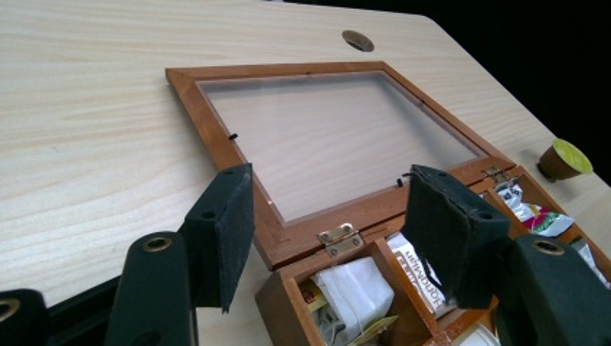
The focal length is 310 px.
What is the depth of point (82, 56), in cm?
25.3
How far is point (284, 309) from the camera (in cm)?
15.2
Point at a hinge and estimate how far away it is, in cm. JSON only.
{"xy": [340, 237], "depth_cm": 17.5}
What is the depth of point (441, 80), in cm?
45.5
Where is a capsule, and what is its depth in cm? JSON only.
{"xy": [565, 159], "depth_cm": 36.8}
